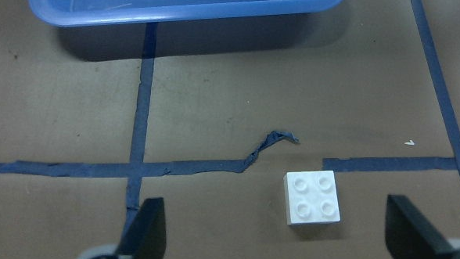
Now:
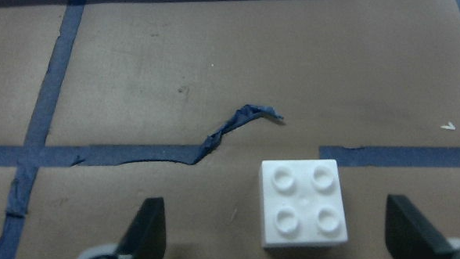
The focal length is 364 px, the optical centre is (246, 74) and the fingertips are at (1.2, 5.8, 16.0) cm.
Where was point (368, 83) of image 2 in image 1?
[355, 112]
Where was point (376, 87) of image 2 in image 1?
[361, 115]
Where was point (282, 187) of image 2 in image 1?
[300, 190]
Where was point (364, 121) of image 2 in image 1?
[352, 140]
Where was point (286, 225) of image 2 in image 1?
[303, 212]
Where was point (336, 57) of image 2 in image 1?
[334, 93]
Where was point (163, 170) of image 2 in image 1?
[222, 177]
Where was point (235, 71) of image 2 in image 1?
[264, 106]
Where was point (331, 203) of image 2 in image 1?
[330, 198]
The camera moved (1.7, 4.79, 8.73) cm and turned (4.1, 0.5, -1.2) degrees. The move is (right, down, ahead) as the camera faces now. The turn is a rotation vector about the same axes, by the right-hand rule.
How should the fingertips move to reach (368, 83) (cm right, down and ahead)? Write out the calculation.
Same point in image 1: (355, 112)
Lens distortion: small
With the camera's turn undone = (355, 112) rotated by (-4.1, -0.5, 1.2) degrees = (352, 141)
Disparity in y = 141 − 83 = 58 px
Pixels from centre = 141 − 74 = 67 px
Depth = (focal length × move down − pixels from centre × move ahead) / disparity = (364 × 4.79 − 67 × 8.73) / 58 = (1743.56 − 584.91) / 58 = 1158.65 / 58 = 20.0 cm
Right of the camera = (x − centre x) × depth / focal length = (368 − 246) × 20.0 / 364 = 6.7 cm
Down from the camera = (y − centre y) × depth / focal length = (83 − 74) × 20.0 / 364 = 0.5 cm
Offset = (right, down, depth) − fingertips = (6.7, 0.5, 20.0) − (1.2, 5.8, 16.0) = (5.5, -5.3, 4.0) cm
Is that point where the fingertips would close? no
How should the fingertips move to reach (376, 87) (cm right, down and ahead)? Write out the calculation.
Same point in image 1: (361, 115)
Lens distortion: small
With the camera's turn undone = (361, 115) rotated by (-4.1, -0.5, 1.2) degrees = (358, 144)
Disparity in y = 144 − 87 = 57 px
Pixels from centre = 144 − 74 = 70 px
Depth = (focal length × move down − pixels from centre × move ahead) / disparity = (364 × 4.79 − 70 × 8.73) / 57 = (1743.56 − 611.1) / 57 = 1132.46 / 57 = 19.9 cm
Right of the camera = (x − centre x) × depth / focal length = (376 − 246) × 19.9 / 364 = 7.1 cm
Down from the camera = (y − centre y) × depth / focal length = (87 − 74) × 19.9 / 364 = 0.7 cm
Offset = (right, down, depth) − fingertips = (7.1, 0.7, 19.9) − (1.2, 5.8, 16.0) = (5.9, -5.1, 3.9) cm
Is that point where the fingertips would close? no
